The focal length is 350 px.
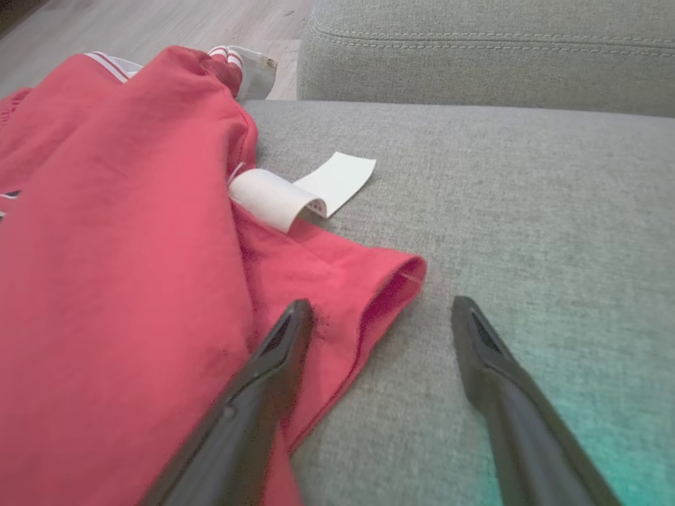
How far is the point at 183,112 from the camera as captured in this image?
21.2 centimetres

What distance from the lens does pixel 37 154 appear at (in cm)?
20.8

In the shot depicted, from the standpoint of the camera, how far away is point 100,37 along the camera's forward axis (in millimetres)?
1376

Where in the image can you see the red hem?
(361, 295)

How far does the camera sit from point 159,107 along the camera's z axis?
206 millimetres

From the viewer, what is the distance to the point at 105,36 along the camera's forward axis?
137.4 cm

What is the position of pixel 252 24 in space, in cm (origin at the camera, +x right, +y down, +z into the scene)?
(-25.8, -70.0, 113.9)

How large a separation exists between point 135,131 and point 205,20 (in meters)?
1.30

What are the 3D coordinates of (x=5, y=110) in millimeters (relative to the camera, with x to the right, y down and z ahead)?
(-212, -91, 242)

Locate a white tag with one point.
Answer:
(309, 185)

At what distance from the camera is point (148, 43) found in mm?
1245

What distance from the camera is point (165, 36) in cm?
123.5

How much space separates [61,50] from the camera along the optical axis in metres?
1.41
